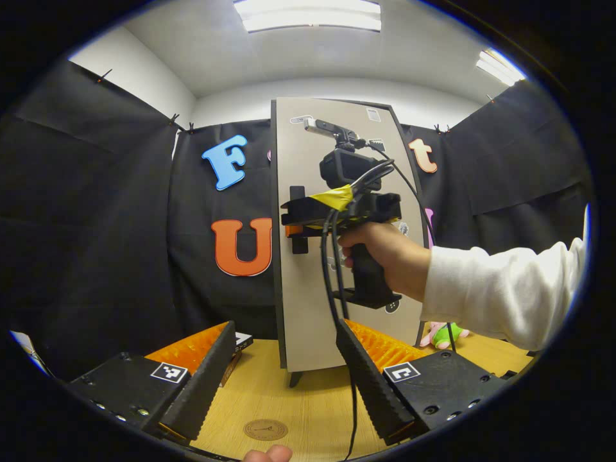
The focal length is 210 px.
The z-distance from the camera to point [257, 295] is 81.1 centimetres.
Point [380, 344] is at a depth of 10.5 centimetres.
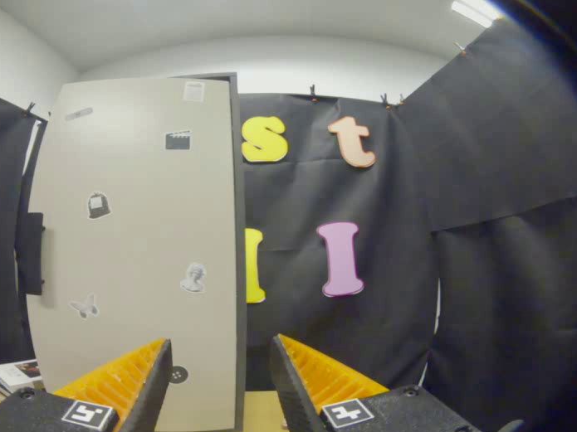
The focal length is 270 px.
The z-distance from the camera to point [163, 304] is 36.5 centimetres.
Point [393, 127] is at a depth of 112.4 centimetres.
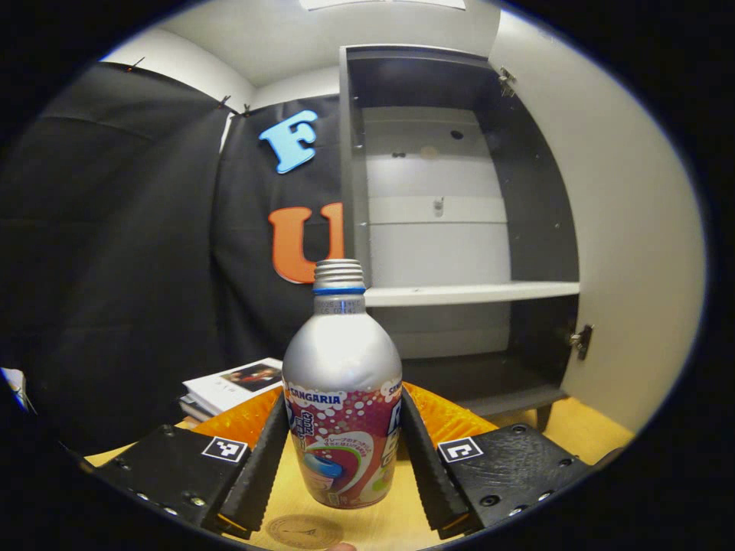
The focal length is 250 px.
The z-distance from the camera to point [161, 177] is 54.4 centimetres.
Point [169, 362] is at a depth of 55.5 centimetres.
